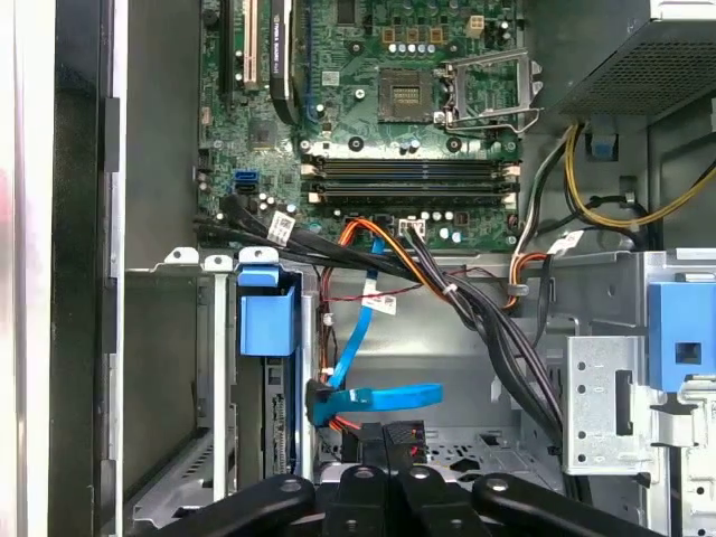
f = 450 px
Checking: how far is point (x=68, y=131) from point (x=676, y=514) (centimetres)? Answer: It comes to 31.0 centimetres.
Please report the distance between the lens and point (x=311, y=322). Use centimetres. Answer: It's roughly 21.2 centimetres from the lens.
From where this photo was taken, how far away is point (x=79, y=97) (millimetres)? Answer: 182 millimetres or so.
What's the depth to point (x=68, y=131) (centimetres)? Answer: Looks like 18.1 centimetres.
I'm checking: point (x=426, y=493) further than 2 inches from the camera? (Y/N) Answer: Y.
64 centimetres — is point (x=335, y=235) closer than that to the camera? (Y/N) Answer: Y.
